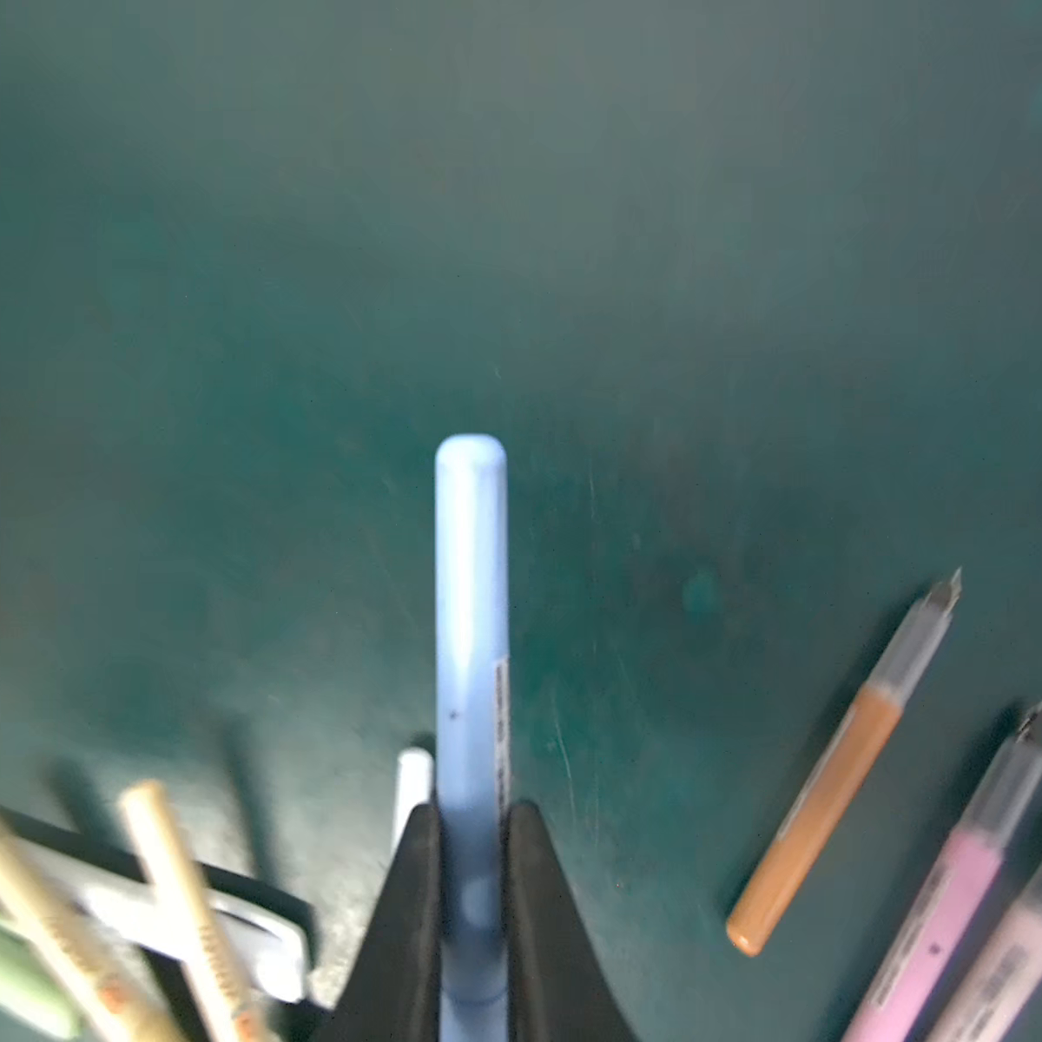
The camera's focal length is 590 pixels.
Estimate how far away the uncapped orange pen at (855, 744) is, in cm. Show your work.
Actual span ≈ 12.7 cm
Edge pixels: (736, 948), (958, 570)
Apparent span = sqrt((958 - 736)^2 + (948 - 570)^2) = 438 px
Depth = focal length * actual span / apparent span = 590 * 12.7 / 438 = 17.1 cm
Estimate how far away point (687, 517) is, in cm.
19.5
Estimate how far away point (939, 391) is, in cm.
19.8
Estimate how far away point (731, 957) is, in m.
0.171
